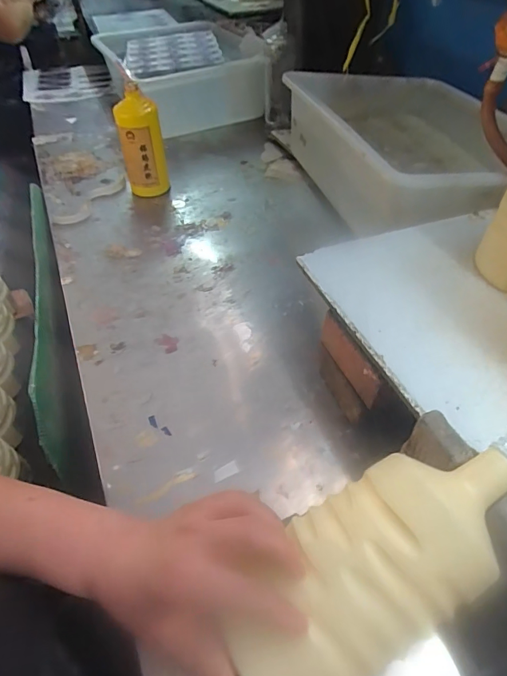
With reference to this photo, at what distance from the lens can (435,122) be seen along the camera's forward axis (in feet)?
3.05

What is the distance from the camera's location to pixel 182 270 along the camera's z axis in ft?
2.35

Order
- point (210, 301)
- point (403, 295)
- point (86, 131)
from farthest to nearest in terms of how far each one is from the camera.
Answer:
point (86, 131) → point (210, 301) → point (403, 295)

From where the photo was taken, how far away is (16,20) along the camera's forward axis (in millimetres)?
1081

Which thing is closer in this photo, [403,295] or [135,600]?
[135,600]

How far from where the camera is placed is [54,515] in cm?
33.8

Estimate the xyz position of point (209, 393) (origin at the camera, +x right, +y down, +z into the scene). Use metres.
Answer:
(-0.057, 0.072, 0.550)

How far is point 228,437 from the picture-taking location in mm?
505

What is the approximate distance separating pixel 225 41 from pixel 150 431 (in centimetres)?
100.2

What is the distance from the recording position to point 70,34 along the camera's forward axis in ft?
3.97

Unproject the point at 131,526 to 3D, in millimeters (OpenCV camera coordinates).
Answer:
(-94, 145, 329)

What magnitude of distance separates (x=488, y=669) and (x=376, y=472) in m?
0.20

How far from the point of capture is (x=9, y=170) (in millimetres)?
1213

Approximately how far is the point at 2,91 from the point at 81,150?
443 millimetres

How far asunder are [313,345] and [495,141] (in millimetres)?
442

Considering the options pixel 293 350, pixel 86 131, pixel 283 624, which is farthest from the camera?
pixel 86 131

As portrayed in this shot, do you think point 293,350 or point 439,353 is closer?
point 439,353

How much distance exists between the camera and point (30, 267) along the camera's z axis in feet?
4.05

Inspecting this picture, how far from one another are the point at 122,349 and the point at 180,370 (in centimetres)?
9.1

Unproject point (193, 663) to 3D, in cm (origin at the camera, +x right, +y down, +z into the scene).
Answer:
(-3.6, 19.4, 25.6)

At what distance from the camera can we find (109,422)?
512 millimetres

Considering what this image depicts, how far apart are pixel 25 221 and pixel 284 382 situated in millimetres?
1054

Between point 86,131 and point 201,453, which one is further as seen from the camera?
point 86,131
